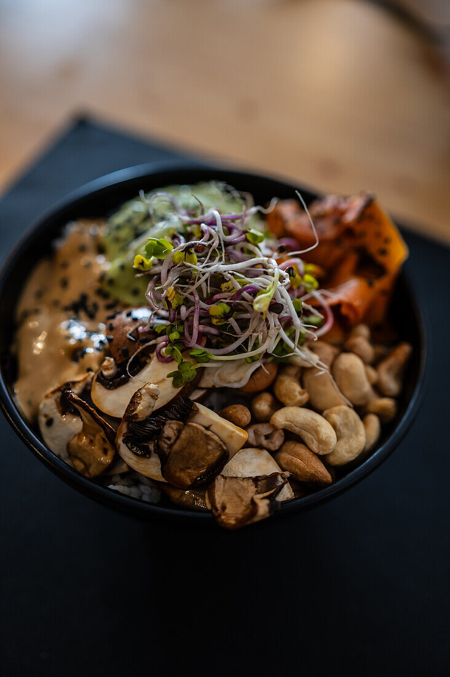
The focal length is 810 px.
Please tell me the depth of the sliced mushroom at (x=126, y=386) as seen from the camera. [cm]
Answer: 30.7
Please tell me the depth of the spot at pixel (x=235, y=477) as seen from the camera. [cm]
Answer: 29.1
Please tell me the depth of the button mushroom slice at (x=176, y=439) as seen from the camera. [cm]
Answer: 28.7
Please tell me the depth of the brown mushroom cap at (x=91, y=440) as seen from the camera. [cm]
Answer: 30.9
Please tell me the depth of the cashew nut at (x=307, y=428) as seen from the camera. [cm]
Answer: 30.4
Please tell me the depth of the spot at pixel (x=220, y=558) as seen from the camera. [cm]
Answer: 33.5
